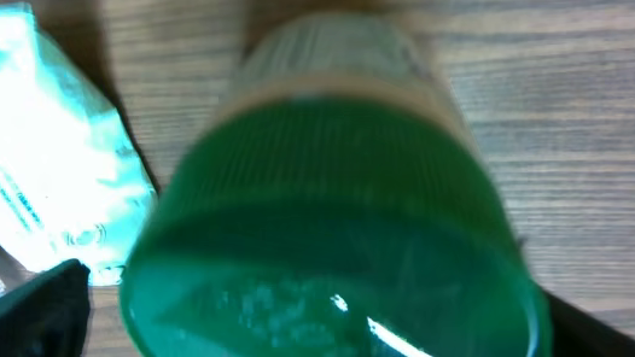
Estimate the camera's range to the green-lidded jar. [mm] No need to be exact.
49

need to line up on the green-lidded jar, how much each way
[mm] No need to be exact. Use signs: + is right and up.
5, 38

